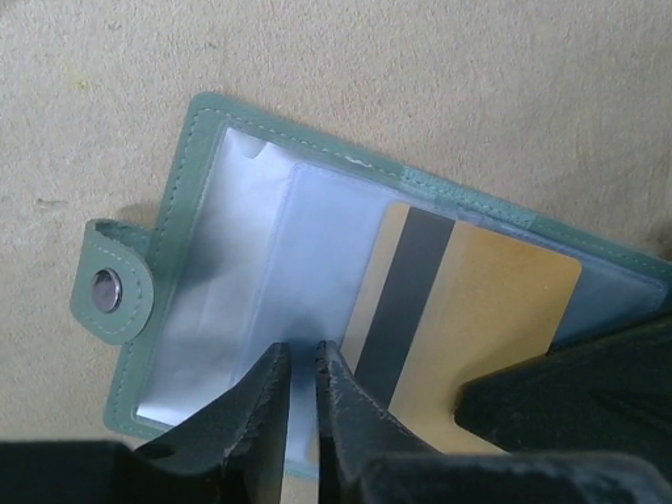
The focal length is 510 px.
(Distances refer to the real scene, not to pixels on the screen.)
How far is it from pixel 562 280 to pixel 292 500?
0.367 ft

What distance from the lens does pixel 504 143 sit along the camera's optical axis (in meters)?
0.146

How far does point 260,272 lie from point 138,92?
5.8 centimetres

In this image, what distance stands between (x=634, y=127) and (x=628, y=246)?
3.5 centimetres

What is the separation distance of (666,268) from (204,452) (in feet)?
0.487

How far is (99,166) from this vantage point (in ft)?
0.450

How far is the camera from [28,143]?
0.134m

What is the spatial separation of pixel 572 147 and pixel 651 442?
0.265 feet

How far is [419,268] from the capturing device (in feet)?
0.487

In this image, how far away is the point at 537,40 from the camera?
140 mm

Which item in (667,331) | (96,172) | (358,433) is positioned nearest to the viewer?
(358,433)

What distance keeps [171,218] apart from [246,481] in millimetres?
92

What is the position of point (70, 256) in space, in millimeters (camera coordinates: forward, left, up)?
(142, 75, -1)

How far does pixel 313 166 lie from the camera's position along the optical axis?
0.455ft

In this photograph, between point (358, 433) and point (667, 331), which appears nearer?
point (358, 433)

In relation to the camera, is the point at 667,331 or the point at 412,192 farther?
the point at 412,192

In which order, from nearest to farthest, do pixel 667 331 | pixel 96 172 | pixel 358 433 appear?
pixel 358 433 < pixel 667 331 < pixel 96 172

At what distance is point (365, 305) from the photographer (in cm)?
15.0

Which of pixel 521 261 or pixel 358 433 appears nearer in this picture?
pixel 358 433

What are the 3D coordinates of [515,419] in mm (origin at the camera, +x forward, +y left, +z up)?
(134, -47, -44)

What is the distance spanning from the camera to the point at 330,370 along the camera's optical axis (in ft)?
0.374

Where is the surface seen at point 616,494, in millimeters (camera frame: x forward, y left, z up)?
(31, -17, -15)

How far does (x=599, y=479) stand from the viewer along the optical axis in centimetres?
3.2
